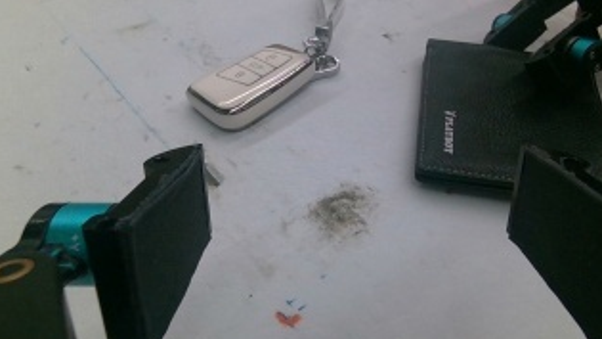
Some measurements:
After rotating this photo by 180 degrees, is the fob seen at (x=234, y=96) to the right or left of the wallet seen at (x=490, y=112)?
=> Right
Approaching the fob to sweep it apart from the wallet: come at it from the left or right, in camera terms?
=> Right
